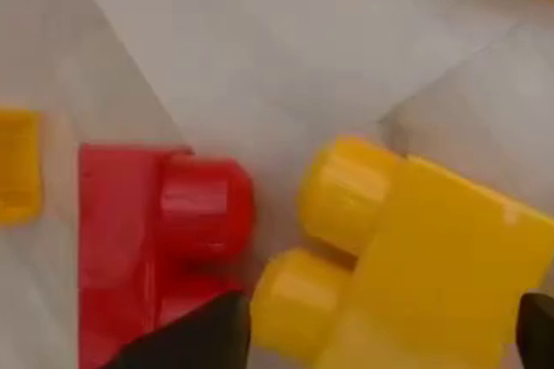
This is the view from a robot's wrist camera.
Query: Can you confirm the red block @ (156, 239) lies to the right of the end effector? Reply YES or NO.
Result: NO
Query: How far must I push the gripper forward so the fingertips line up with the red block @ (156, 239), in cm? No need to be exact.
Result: 3
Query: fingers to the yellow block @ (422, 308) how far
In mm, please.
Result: 17
